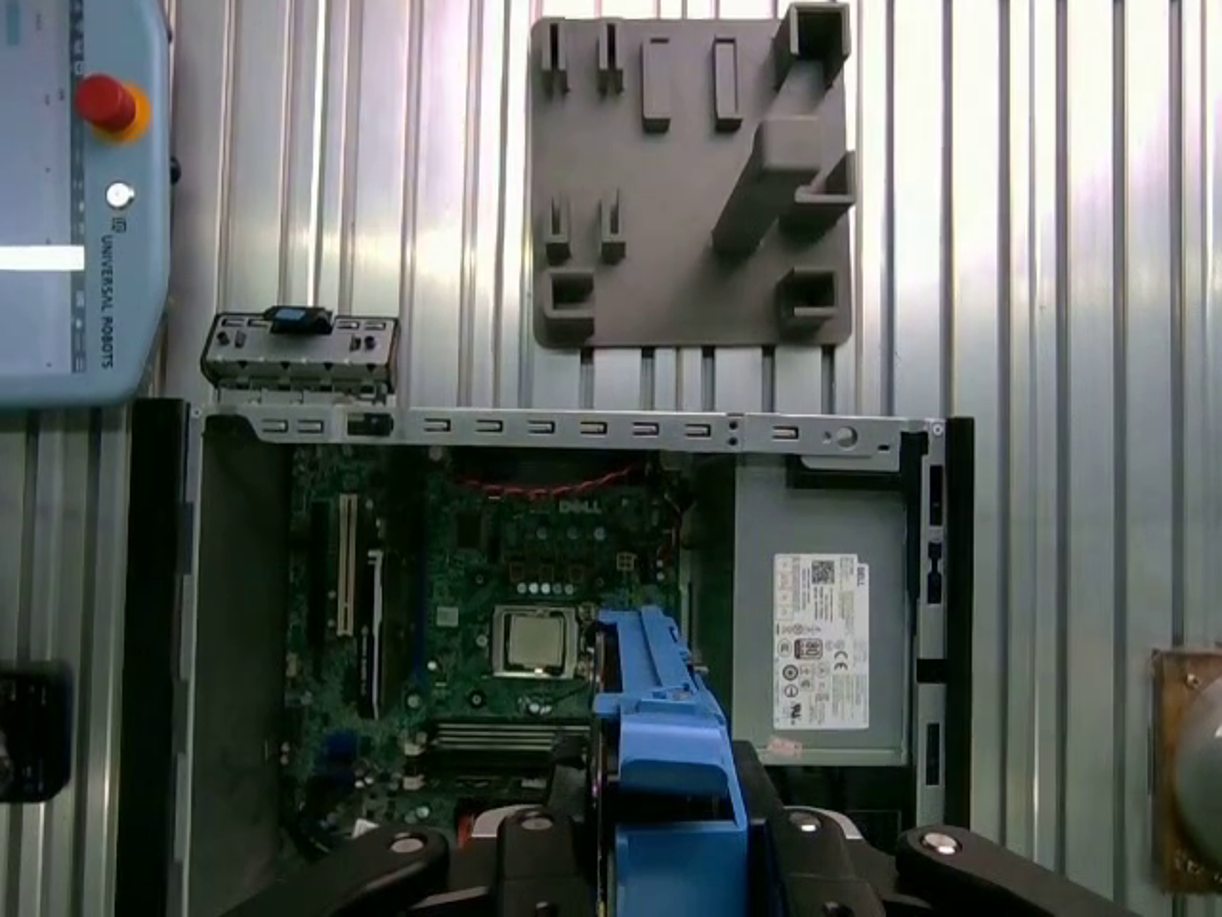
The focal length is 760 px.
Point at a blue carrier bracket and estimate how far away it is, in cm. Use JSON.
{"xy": [684, 864], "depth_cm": 11.6}
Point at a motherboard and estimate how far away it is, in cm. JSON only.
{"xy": [451, 574], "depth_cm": 46.8}
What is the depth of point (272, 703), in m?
0.449
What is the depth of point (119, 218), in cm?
44.5
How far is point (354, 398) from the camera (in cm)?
36.4
